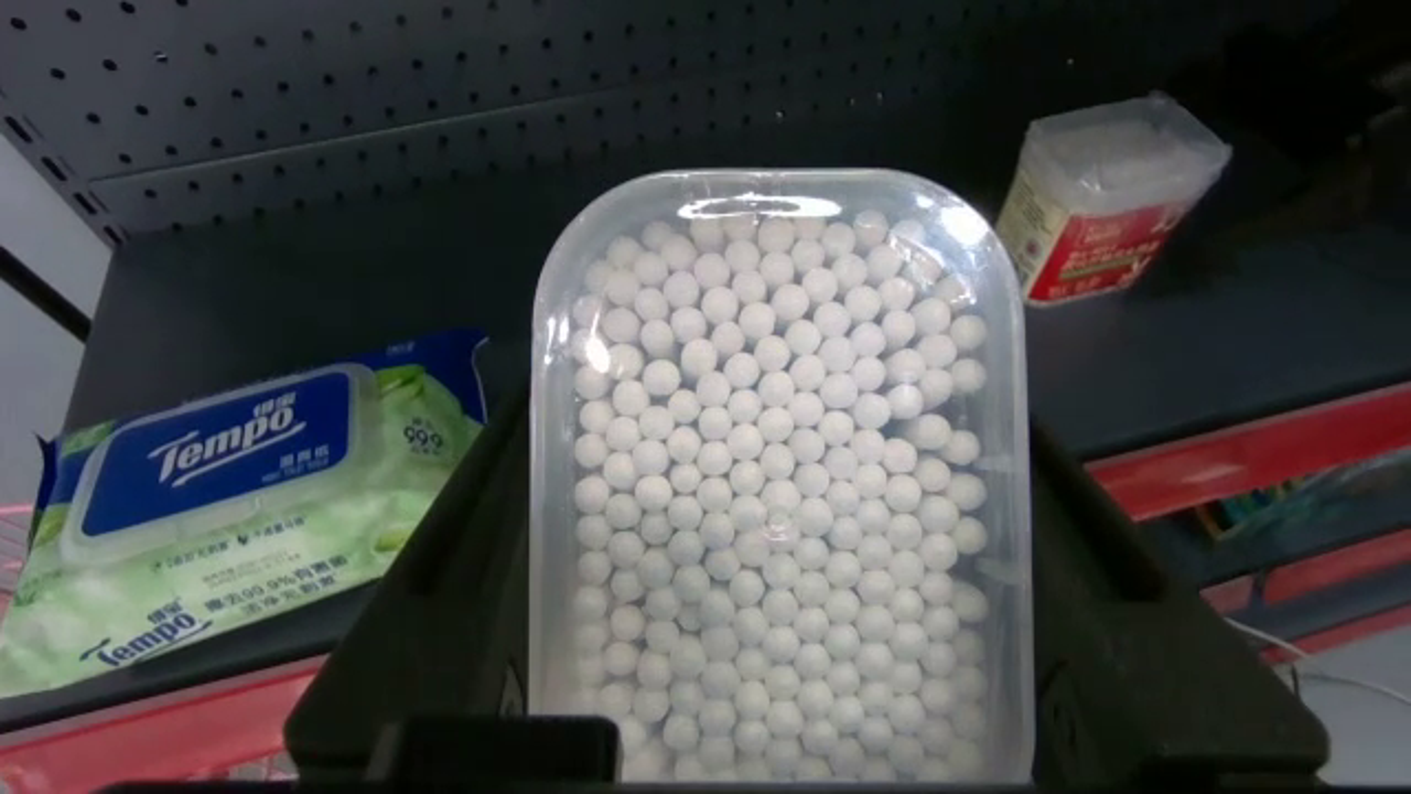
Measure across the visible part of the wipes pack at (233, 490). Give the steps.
Actual span ≈ 9.3 cm
Edges: (206, 400), (272, 613)
Apparent span = √((272 − 206)² + (613 − 400)²) = 223 px
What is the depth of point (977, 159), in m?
0.483
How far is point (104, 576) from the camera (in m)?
0.258
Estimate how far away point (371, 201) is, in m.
0.460
